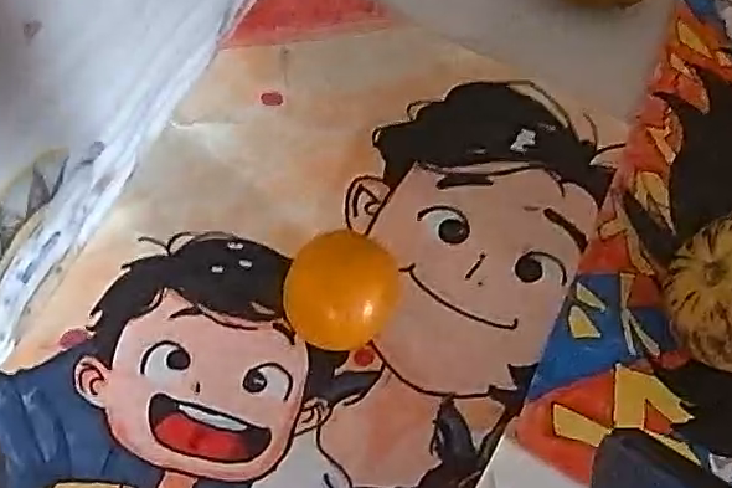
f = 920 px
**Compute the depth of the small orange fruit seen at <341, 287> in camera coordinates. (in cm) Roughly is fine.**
26 cm.

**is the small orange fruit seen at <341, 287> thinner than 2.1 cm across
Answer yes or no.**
no

